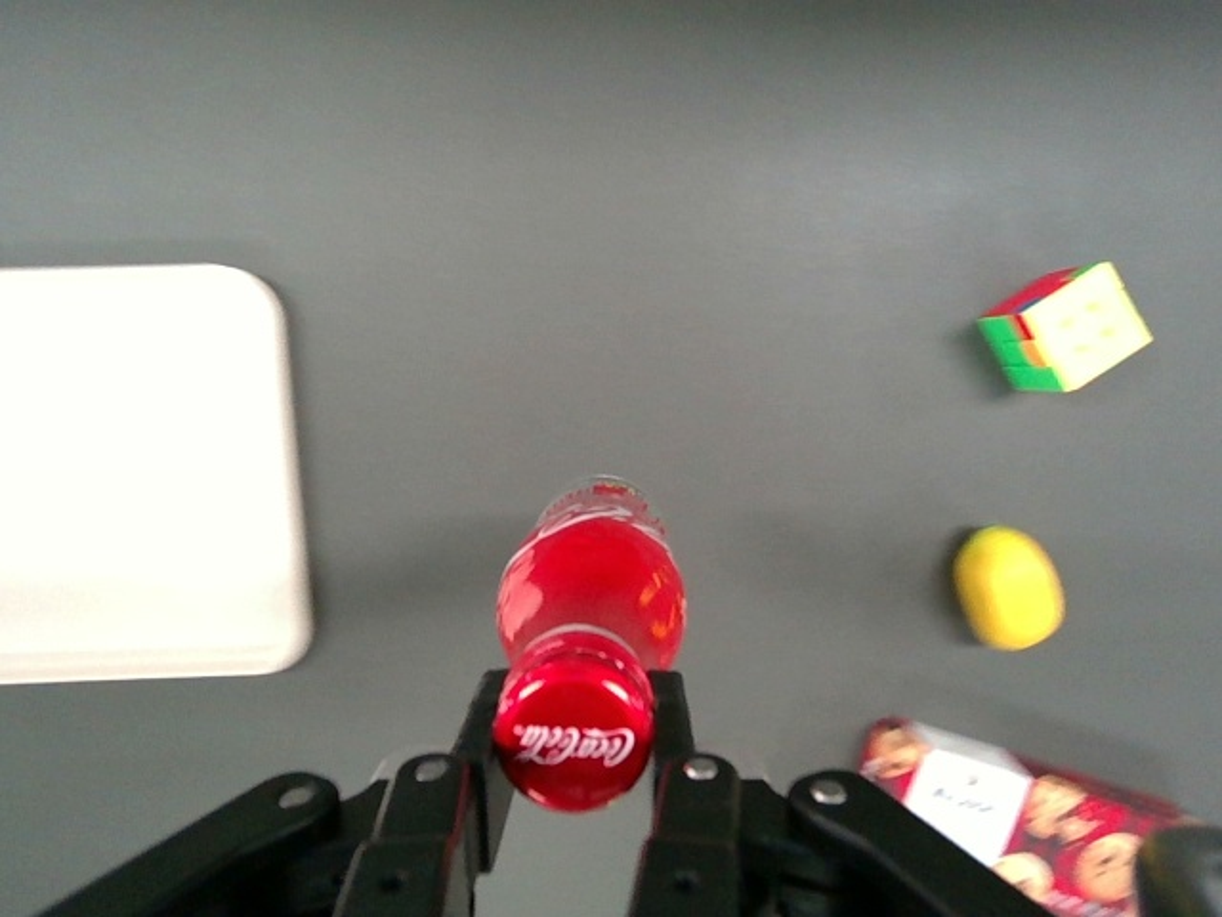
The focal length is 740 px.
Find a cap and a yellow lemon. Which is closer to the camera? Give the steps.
Cap: at (575, 715), depth ≈ 12.4 cm
Yellow lemon: at (1007, 583), depth ≈ 45.2 cm
Comparison: 12.4 < 45.2
Closer: cap
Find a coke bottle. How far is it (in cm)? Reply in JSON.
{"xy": [592, 606], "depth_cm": 16.4}
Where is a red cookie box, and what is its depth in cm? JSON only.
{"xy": [1058, 831], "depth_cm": 47.7}
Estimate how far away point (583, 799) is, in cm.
12.5
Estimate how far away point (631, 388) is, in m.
0.477
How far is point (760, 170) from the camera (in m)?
0.462
